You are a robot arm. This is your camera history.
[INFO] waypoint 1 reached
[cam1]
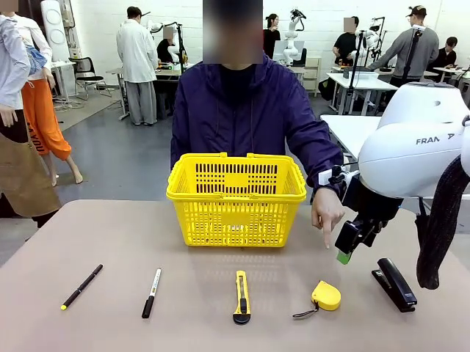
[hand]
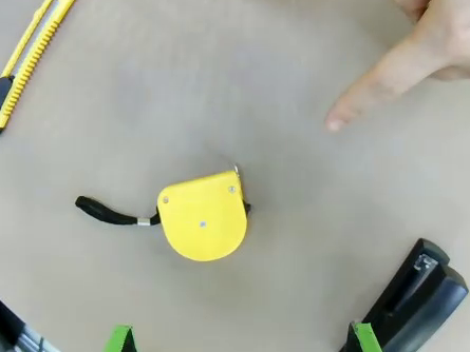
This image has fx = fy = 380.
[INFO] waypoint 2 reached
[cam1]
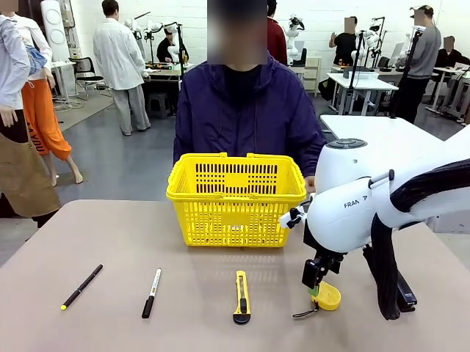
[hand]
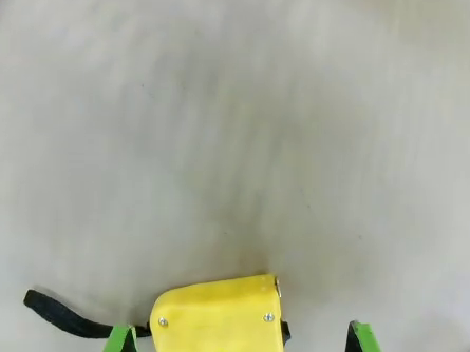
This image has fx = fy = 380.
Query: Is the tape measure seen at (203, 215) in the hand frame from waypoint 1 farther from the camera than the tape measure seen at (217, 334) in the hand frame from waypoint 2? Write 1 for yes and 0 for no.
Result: 1
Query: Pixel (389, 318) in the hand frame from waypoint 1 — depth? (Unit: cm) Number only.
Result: 25.0
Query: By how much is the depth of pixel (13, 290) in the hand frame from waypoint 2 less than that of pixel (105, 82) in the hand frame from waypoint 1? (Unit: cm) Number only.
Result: 9.6
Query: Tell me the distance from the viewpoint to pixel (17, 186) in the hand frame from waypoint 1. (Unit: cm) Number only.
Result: 28.2
